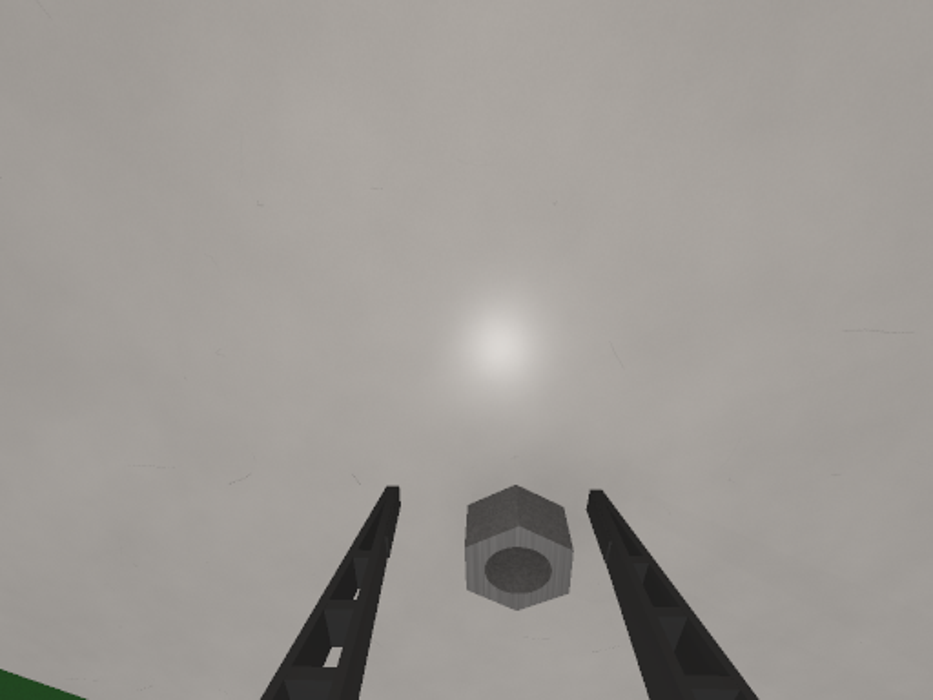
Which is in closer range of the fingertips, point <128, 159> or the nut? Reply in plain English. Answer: Closest is the nut.
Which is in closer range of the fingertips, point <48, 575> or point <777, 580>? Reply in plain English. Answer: Closest is point <777, 580>.
